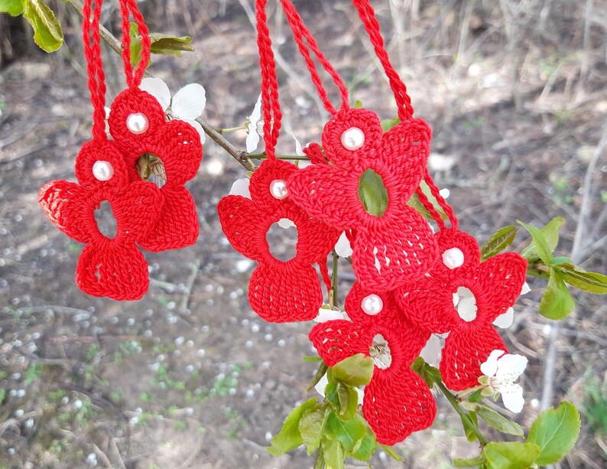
From one end to the other, the hole in crochet flower near [372, 193] is roughly 1.1 centimeters.
Width-wise, the crochet petal near [394, 251] comes in at 1.9 centimeters.
Edge to edge, the green leaf near [555, 432] spans 1.1 centimeters.
